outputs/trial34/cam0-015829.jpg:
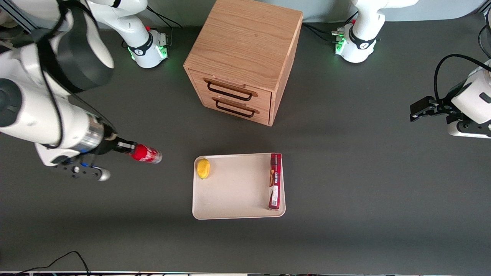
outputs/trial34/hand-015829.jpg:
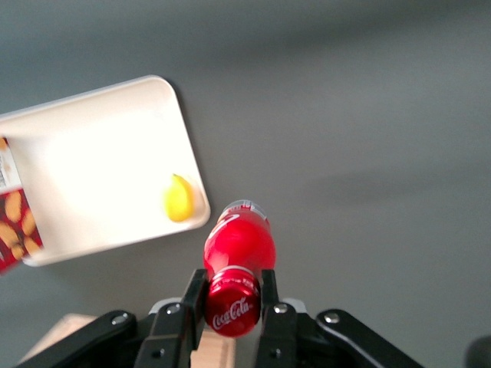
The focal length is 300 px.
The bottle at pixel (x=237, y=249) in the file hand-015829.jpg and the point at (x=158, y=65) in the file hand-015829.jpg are 398mm apart.
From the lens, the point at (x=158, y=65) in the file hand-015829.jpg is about 470mm away.
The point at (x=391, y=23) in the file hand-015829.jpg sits 464mm from the camera.
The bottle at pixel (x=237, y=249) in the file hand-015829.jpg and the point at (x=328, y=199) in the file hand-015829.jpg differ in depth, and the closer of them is the bottle at pixel (x=237, y=249) in the file hand-015829.jpg.
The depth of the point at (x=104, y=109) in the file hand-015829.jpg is 482mm.
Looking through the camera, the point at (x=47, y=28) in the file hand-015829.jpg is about 453mm away.
